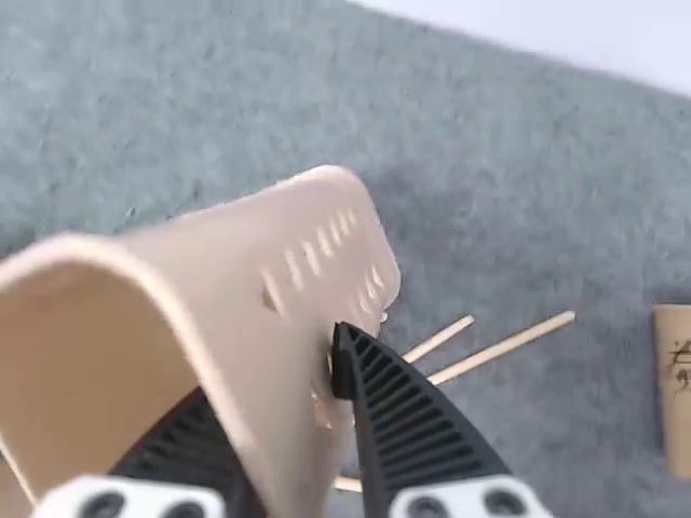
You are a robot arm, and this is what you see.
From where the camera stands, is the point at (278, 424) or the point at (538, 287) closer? Of the point at (278, 424) and the point at (538, 287), the camera is closer to the point at (278, 424).
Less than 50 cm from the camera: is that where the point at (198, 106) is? Yep
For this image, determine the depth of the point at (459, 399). By my estimate, the point at (459, 399) is 27.5 cm from the camera.
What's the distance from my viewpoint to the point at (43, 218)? The point at (43, 218) appears at a camera distance of 29.1 cm.
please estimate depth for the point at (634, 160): The point at (634, 160) sits 31.5 cm from the camera.
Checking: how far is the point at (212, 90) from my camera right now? From the viewpoint of this photo, the point at (212, 90) is 31.6 cm away.
